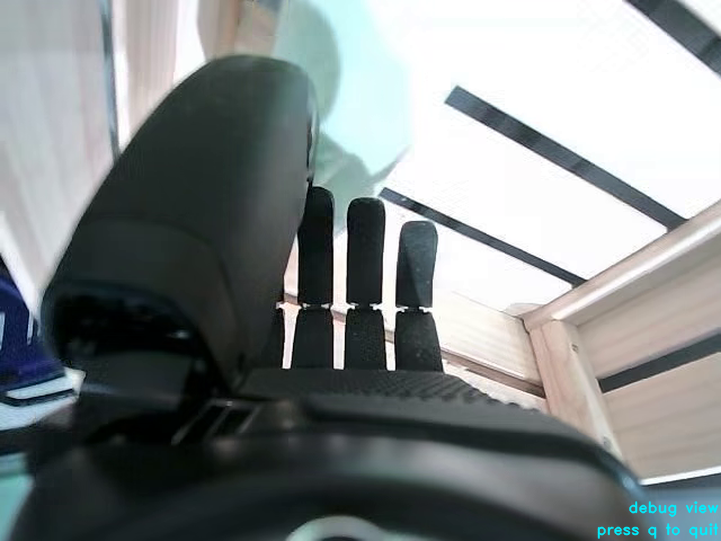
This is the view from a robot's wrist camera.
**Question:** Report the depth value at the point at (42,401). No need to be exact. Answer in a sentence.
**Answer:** The depth is 513 millimeters.

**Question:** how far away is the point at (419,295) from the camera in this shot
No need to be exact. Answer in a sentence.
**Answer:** It's about 132 millimeters away.

